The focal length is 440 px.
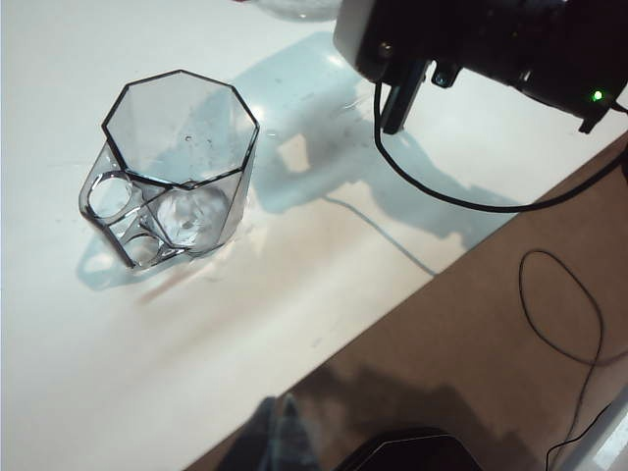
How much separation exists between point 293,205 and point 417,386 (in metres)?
0.87

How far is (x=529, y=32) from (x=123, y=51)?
323 mm

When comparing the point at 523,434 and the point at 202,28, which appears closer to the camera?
the point at 202,28

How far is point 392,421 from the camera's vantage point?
1.04 meters

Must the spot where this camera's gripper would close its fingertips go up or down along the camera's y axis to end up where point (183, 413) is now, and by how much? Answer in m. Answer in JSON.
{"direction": "down", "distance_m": 0.069}

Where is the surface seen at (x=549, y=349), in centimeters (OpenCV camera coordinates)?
(61.1, 30.5, 120.7)

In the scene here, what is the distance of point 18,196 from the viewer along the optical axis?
31.1cm

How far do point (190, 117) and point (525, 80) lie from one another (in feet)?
0.66

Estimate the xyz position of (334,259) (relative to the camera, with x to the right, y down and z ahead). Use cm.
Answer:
(0.9, 1.7, 33.9)

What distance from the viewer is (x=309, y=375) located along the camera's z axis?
0.978 ft

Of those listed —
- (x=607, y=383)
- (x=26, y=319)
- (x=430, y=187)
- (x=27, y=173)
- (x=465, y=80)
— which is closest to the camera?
(x=26, y=319)

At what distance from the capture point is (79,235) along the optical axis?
30.8 cm

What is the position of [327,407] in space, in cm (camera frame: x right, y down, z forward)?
(1.1, 39.2, 102.4)

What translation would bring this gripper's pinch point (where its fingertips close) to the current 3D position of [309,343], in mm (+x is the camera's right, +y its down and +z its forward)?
(0, 36, 211)

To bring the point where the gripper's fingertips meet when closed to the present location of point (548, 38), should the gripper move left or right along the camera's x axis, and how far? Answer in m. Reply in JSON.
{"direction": "right", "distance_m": 0.133}

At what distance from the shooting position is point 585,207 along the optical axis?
1.46m

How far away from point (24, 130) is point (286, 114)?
0.20m

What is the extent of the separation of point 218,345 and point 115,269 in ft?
0.29

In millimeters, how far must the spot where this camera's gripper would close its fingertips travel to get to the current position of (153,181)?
165

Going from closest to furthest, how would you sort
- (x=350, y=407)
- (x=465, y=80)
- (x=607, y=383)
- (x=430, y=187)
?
(x=430, y=187) < (x=465, y=80) < (x=350, y=407) < (x=607, y=383)

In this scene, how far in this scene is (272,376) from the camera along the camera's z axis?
292 mm

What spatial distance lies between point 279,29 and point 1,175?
27.5 cm

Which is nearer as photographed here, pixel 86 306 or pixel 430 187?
pixel 86 306

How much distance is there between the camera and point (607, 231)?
1.44m

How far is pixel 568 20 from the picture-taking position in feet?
0.77

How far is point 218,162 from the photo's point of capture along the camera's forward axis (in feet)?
1.02

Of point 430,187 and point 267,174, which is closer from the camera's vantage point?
point 267,174
